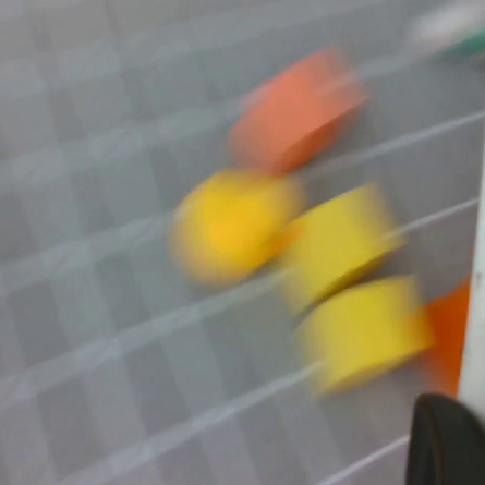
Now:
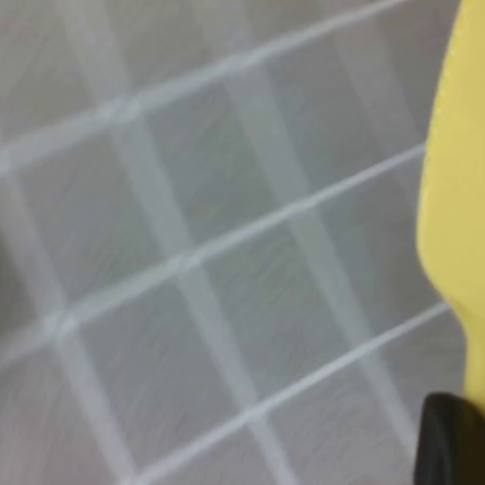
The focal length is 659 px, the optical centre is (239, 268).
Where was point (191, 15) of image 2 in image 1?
[249, 463]
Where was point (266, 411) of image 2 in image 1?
out of view
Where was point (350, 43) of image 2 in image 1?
[361, 478]
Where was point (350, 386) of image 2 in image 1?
out of view
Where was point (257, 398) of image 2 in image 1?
out of view
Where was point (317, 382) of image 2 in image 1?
out of view
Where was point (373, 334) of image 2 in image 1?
out of view
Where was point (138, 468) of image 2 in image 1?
out of view
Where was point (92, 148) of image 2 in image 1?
out of view
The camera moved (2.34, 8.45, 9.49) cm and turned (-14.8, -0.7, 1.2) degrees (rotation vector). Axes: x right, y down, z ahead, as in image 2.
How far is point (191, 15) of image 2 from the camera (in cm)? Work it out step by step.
Same point in image 1: (249, 463)
Lens distortion: small
Corrected for the turn = (249, 463) rotated by (14.8, 0.7, -1.2) degrees = (259, 287)
Disparity in y = 287 - 15 = 272 px
Pixels from centre = 287 - 268 = 19 px
Depth = (focal length × move down - pixels from centre × move ahead) / disparity = (659 × 8.45 - 19 × 9.49) / 272 = (5568.55 - 180.31) / 272 = 5388.24 / 272 = 19.8 cm
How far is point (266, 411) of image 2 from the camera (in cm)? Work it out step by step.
Same point in image 1: out of view, so can't triangulate
Depth ≈ 19.2 cm
